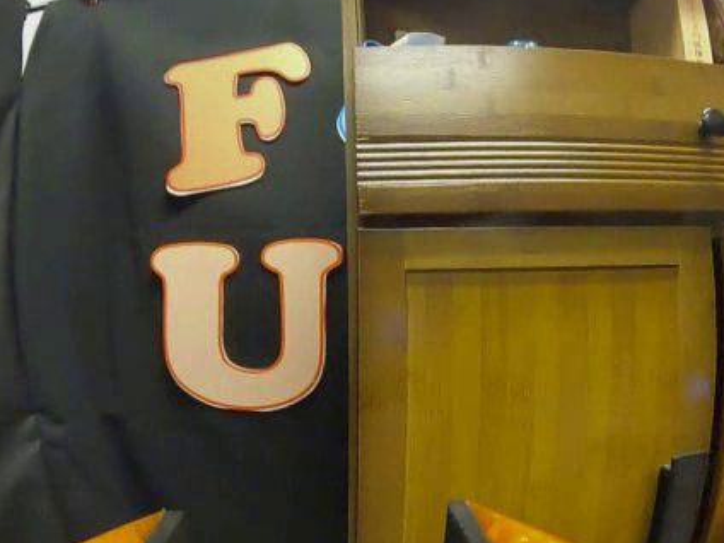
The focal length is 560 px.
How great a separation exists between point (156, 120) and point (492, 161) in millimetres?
791

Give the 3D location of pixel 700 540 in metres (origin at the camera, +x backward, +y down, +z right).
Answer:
(-0.341, 0.253, 0.292)

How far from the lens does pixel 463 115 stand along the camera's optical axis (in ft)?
1.249

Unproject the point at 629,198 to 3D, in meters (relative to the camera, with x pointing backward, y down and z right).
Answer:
(-0.365, -0.059, 0.198)

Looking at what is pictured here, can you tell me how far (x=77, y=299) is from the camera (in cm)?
88.0

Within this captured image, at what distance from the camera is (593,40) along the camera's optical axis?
83.4 cm

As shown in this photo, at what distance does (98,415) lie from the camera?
87.5 cm

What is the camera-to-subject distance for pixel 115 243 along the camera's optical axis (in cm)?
92.5

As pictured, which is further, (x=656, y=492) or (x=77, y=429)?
(x=77, y=429)

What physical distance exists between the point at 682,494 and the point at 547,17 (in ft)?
2.797

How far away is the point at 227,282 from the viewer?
2.991 ft

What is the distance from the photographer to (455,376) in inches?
14.57

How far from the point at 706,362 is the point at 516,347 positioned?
0.545 ft

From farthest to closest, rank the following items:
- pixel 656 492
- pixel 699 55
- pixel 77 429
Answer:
pixel 77 429 → pixel 699 55 → pixel 656 492

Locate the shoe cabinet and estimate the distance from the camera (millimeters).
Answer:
[622, 157], 370 millimeters

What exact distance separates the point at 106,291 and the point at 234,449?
1.317 ft

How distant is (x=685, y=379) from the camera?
1.202 feet

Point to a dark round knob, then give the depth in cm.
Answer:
(711, 123), 35.2 cm

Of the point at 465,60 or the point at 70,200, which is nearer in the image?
the point at 465,60
